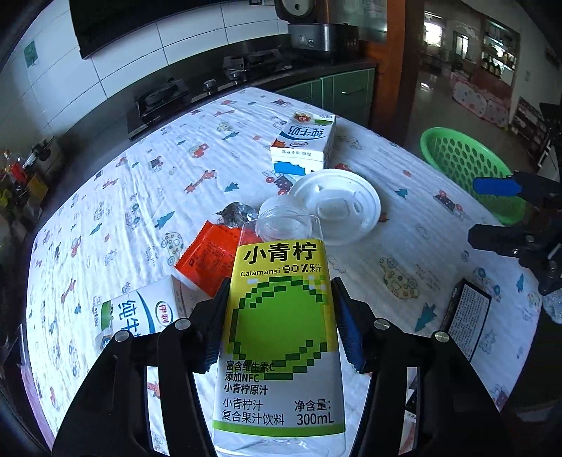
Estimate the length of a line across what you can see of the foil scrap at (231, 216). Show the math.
Actual span ≈ 3.6 cm
Edges: (219, 224), (251, 206)
Apparent span = √((251 − 219)² + (224 − 206)²) = 37 px
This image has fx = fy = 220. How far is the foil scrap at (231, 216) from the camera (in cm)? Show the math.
Distance = focal length × actual span ÷ apparent span = 220 × 3.6 ÷ 37 = 21.4 cm
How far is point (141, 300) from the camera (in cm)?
14.2
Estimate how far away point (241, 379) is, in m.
0.070
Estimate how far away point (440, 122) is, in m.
1.809
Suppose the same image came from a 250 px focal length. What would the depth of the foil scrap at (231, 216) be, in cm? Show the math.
Distance = focal length × actual span ÷ apparent span = 250 × 3.6 ÷ 37 = 24.3 cm
